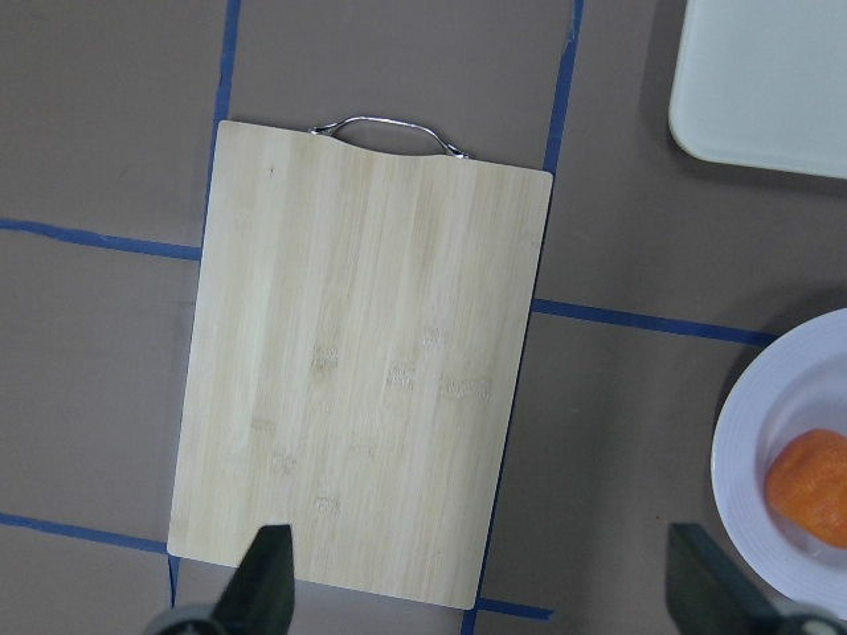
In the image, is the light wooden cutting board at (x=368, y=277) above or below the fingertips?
In the image, the light wooden cutting board at (x=368, y=277) is above the fingertips.

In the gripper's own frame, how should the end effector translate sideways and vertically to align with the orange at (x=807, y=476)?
Aligning the claw with the orange at (x=807, y=476) in the gripper's own frame takes 25.0 cm right and 8.1 cm down.

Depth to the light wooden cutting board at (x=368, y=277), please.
The camera is 45.0 cm from the light wooden cutting board at (x=368, y=277).

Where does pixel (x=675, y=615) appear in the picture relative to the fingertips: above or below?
Pixel (x=675, y=615) appears below the fingertips in the picture.

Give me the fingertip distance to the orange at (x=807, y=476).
About 36.9 cm.

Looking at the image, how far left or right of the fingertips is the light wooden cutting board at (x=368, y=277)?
For the light wooden cutting board at (x=368, y=277): 5.8 cm left.

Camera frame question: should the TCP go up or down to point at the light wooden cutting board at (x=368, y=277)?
Nudge it up.

